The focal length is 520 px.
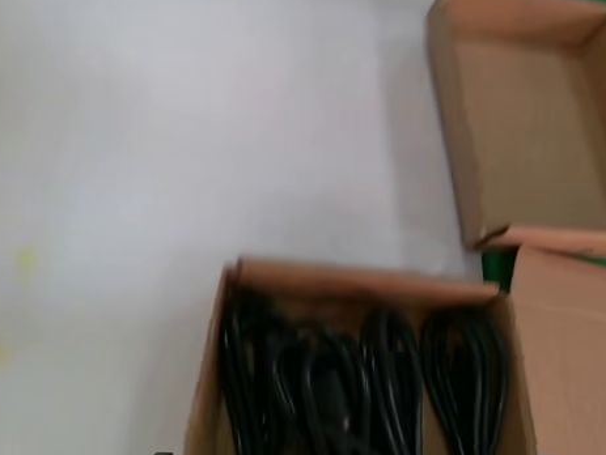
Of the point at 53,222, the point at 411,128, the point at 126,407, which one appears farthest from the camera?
the point at 411,128

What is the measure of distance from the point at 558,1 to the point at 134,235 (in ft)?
1.43

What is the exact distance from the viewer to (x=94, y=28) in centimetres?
42.7

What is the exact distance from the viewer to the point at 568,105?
1.613ft

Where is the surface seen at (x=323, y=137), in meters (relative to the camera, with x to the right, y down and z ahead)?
(0.018, -0.073, 0.427)

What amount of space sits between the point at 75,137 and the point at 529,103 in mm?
394

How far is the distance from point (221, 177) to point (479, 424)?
24.8 cm

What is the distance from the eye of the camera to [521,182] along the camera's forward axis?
43.8 centimetres

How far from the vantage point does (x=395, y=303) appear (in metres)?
0.35

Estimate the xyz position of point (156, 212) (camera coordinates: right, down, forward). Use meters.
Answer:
(-0.102, -0.010, 0.367)

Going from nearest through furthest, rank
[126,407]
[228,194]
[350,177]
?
1. [126,407]
2. [228,194]
3. [350,177]

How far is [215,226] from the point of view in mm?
372

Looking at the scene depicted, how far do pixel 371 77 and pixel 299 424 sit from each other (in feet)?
1.03

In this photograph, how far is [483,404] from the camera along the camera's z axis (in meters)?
0.31

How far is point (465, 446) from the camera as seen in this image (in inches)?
12.09

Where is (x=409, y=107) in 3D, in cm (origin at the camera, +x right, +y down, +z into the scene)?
(9.5, -10.7, 46.2)

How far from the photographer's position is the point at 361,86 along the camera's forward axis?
0.46 meters

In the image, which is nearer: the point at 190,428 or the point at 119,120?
the point at 190,428

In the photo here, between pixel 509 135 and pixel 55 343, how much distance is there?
0.40 meters

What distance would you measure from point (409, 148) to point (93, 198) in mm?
252

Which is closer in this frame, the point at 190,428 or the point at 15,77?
the point at 190,428

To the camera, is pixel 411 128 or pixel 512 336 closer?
pixel 512 336

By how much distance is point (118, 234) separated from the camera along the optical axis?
354 mm
